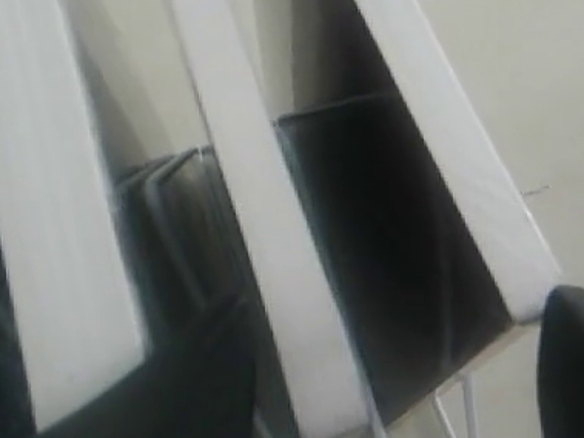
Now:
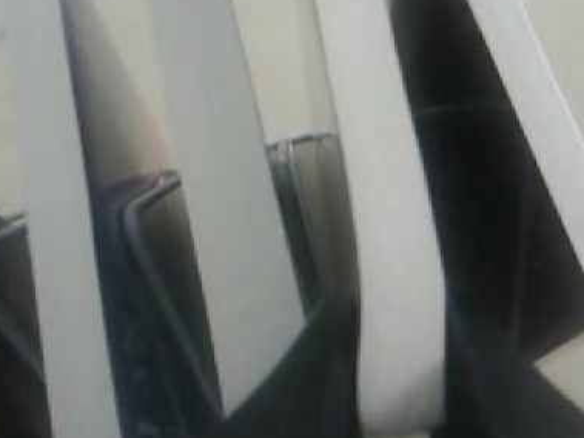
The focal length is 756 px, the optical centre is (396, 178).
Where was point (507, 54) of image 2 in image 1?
[392, 36]
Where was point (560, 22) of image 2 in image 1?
[479, 2]
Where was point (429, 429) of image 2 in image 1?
on the gripper
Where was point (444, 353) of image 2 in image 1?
on the gripper
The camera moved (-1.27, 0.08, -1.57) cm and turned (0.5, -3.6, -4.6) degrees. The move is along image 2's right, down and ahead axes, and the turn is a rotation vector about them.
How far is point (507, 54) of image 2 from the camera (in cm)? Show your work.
In image 1: (392, 36)
Lens distortion: small
Without the rotation = (392, 36) rotated by (-0.5, 3.6, 4.6) degrees = (451, 45)
Parallax in x = 451 - 507 = -56 px
Pixels from centre = 451 - 396 = 55 px
Depth = (focal length * move right - pixels from centre * move ahead) / parallax = (756 * (-1.27) - 55 * (-1.57)) / (-56) = (-960.12 - (-86.35)) / (-56) = -873.77 / (-56) = 15.6 cm
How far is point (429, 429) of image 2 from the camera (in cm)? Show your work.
In image 1: it moves with the camera, so can't triangulate
Estimated depth: about 11.0 cm
